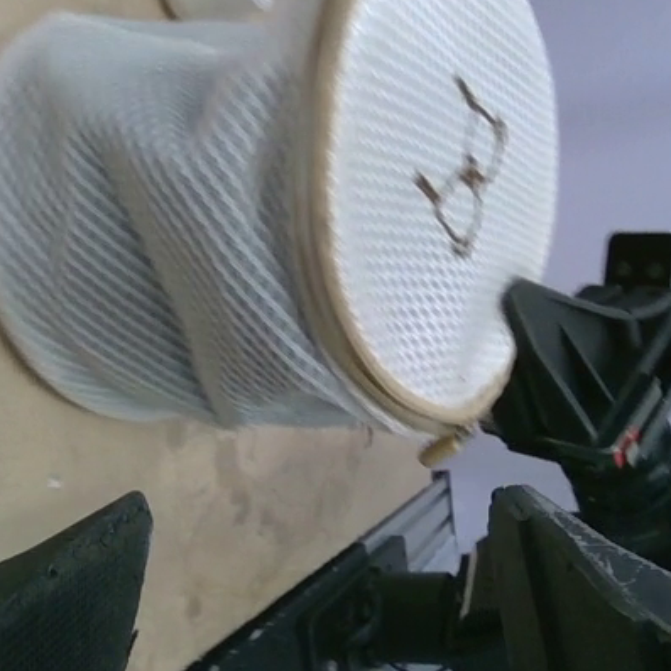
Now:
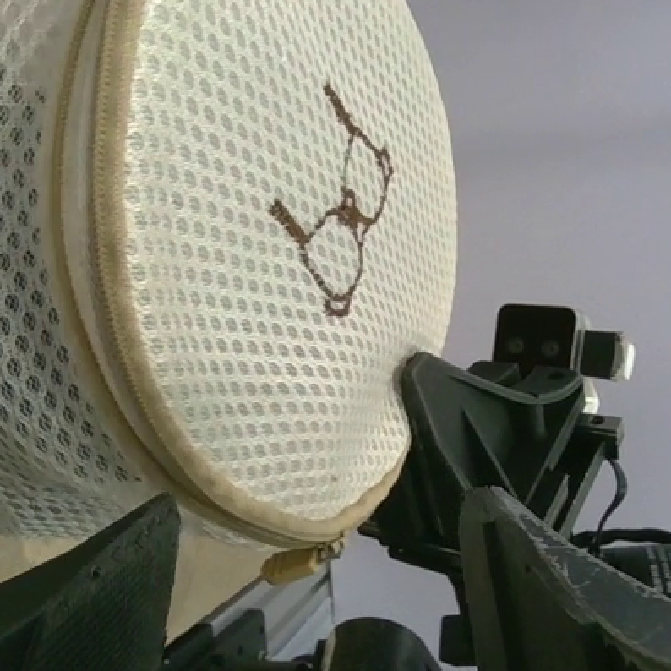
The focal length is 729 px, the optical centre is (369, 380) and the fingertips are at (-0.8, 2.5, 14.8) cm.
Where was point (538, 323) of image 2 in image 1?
[642, 248]
